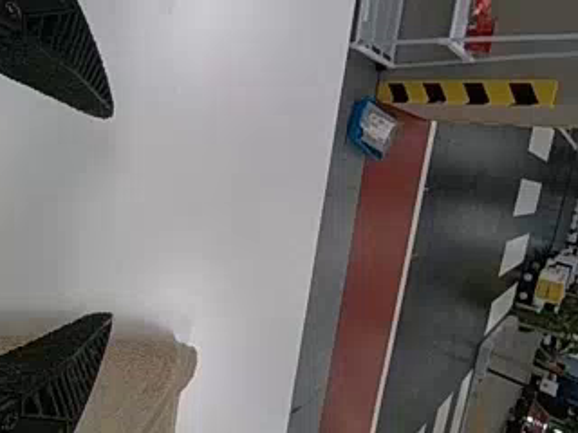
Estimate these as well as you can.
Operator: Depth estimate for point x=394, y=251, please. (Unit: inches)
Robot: 107.6 in.
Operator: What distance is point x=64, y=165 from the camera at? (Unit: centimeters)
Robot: 24.7 cm.
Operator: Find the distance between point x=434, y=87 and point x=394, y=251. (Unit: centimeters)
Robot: 117.5 cm.
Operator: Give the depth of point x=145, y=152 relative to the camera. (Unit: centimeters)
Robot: 29.1 cm.
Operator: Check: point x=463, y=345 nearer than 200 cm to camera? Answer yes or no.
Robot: No.
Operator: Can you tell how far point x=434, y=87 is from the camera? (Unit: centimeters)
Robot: 194.9 cm.
